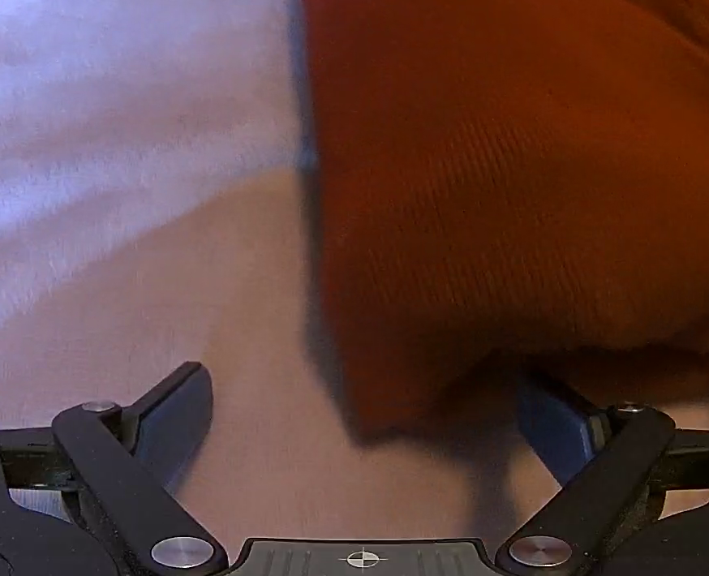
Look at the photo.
Question: Estimate the distance from the camera to the spot at (156, 122).
Answer: 7.9 inches

Question: How much distance separates the camera from the spot at (387, 532)?
Answer: 6.1 inches

Question: Okay, the spot at (518, 92) versus the spot at (21, 177): which one's closer to the camera?
Answer: The spot at (518, 92)

Question: What's the z-distance of the spot at (79, 358) from the camera?
Answer: 6.1 inches

